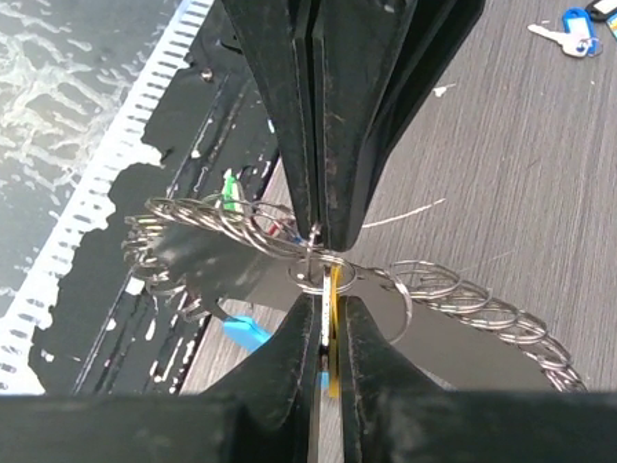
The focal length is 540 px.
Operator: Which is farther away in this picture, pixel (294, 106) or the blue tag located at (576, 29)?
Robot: the blue tag located at (576, 29)
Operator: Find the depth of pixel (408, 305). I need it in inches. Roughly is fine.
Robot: approx. 6 inches
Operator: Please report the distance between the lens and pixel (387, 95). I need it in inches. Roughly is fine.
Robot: approx. 5 inches
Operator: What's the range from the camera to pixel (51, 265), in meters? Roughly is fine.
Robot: approx. 0.38 meters
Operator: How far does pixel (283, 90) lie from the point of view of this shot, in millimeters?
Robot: approx. 116 millimeters
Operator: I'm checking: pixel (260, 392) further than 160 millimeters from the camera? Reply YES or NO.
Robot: NO
